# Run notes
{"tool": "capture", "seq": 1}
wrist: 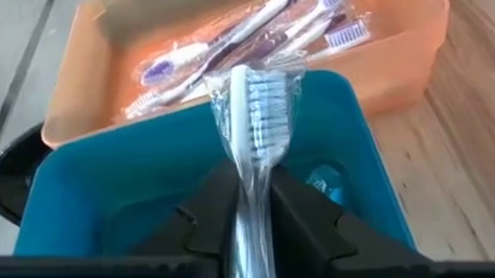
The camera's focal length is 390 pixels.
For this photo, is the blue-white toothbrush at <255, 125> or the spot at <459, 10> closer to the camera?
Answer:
the blue-white toothbrush at <255, 125>
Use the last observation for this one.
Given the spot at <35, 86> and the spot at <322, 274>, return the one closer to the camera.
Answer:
the spot at <322, 274>
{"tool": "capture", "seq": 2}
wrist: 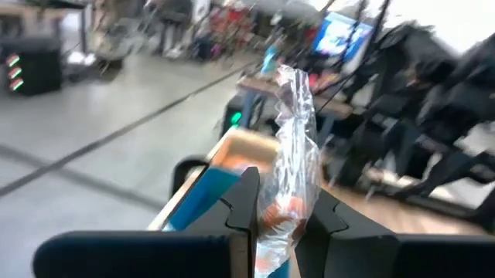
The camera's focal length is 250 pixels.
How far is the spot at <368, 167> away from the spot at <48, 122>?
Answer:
279 cm
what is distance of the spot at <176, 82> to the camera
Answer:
442 cm
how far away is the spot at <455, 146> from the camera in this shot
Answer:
35 cm
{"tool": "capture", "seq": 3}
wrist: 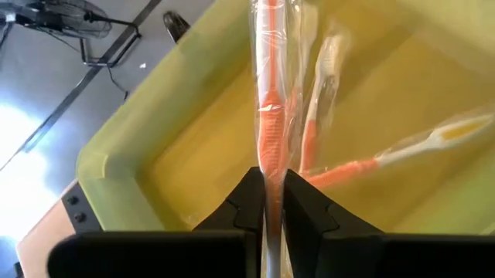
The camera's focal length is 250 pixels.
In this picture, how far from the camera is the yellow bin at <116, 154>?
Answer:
21 cm
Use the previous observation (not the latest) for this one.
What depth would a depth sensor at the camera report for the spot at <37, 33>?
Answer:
284 cm
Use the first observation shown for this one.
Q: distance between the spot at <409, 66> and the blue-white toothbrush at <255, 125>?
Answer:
16 cm
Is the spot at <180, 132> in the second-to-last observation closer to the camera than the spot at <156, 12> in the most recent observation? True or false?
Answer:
false
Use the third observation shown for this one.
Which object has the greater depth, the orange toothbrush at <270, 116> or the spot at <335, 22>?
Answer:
the spot at <335, 22>
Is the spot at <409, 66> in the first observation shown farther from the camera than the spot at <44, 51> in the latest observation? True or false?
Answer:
false
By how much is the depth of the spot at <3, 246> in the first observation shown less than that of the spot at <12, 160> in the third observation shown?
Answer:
24 cm
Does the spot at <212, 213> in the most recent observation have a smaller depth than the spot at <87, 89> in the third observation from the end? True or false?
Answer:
true
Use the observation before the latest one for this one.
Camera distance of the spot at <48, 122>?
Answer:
235 cm
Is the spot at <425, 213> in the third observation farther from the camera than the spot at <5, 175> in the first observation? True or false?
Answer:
false
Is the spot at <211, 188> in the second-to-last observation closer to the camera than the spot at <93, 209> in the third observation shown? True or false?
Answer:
false
